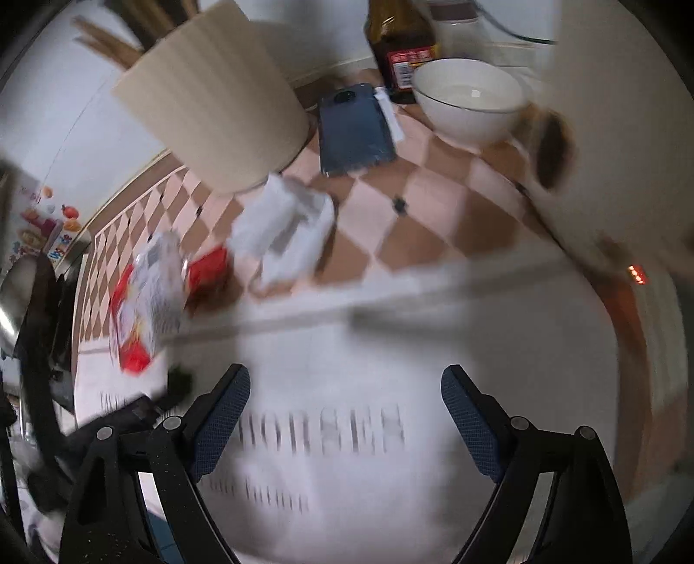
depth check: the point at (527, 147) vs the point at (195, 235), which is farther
The point at (195, 235)
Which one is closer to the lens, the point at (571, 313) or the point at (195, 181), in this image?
The point at (571, 313)
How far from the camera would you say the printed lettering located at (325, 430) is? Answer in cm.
About 18.2 cm
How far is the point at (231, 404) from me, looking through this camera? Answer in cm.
About 8.9 cm
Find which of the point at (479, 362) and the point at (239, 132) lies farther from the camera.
The point at (239, 132)
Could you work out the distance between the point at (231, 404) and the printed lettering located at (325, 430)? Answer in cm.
About 11.4 cm
